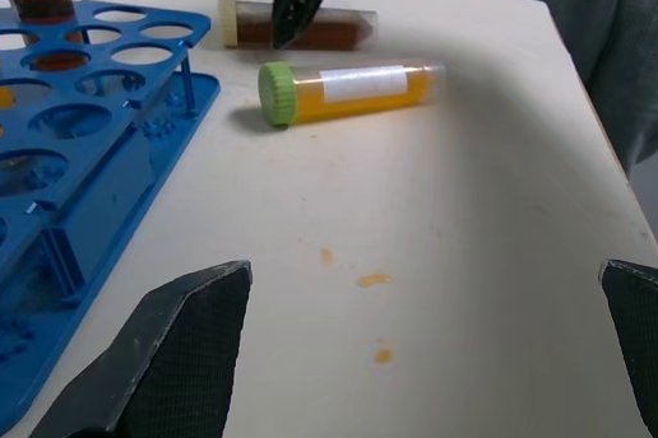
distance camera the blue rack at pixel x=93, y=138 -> 18.3 cm
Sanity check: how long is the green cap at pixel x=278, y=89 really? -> 3.4 cm
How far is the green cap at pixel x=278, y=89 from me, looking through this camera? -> 26.9 cm
